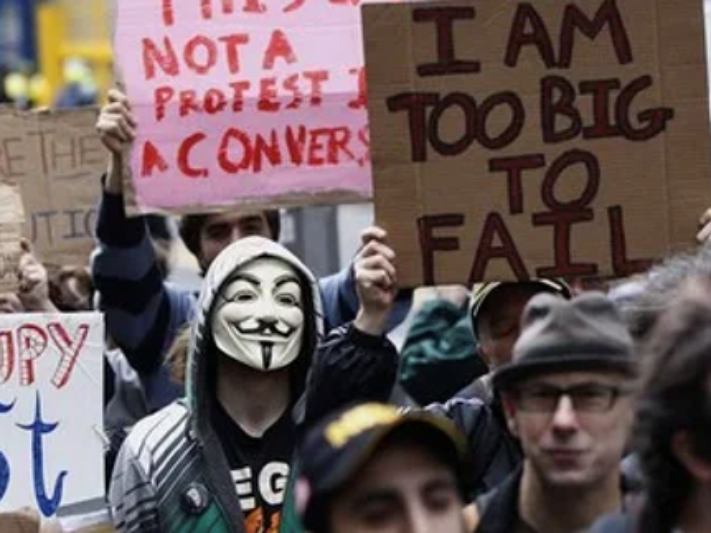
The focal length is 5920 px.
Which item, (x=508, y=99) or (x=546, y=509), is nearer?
(x=546, y=509)

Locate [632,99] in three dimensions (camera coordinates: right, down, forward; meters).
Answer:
(0.60, -0.36, 12.86)

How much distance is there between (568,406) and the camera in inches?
372

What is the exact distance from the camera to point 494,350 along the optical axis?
12.3 m

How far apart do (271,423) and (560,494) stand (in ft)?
8.73

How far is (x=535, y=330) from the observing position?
9.61 metres

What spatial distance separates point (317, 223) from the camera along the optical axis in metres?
18.4

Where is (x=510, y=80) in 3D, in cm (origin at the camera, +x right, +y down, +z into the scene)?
(34, -40, 1285)

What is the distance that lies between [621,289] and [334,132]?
9.53 ft

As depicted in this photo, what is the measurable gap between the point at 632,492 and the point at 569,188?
302 cm

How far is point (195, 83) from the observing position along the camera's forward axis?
50.4ft

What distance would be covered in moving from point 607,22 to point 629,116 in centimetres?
21

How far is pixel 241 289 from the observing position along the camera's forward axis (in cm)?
1222

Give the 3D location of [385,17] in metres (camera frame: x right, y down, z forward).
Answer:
(0.06, -0.53, 12.73)

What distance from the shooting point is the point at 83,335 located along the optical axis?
1332 centimetres

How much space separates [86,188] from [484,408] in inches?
283

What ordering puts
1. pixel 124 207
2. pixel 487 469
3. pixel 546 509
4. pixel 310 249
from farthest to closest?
1. pixel 310 249
2. pixel 124 207
3. pixel 487 469
4. pixel 546 509

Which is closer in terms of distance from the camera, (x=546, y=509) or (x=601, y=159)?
(x=546, y=509)

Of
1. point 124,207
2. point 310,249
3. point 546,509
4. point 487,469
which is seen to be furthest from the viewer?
point 310,249

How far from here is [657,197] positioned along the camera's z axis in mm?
12751

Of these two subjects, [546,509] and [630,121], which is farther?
[630,121]

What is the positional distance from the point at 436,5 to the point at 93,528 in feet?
4.45

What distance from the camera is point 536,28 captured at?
12859mm
